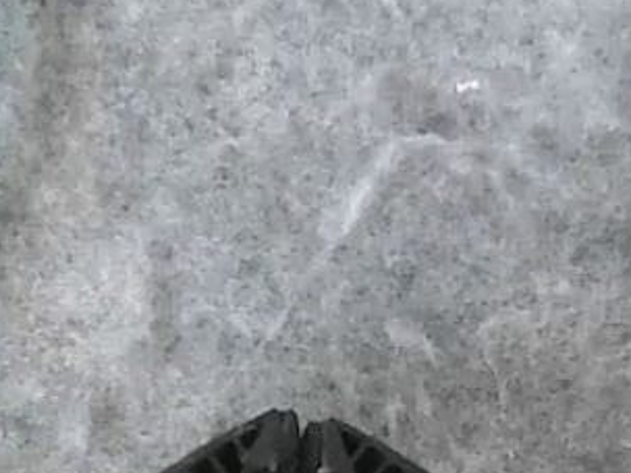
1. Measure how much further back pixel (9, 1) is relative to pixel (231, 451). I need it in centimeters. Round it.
By about 3cm.
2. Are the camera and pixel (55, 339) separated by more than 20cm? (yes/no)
No.
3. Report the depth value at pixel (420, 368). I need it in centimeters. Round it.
The camera is 14cm from pixel (420, 368).
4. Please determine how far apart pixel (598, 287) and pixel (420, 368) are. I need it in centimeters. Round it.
I'd say 3cm.
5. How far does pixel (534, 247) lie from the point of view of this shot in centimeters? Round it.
It's roughly 14cm from the lens.
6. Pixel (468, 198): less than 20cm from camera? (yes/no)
Yes.
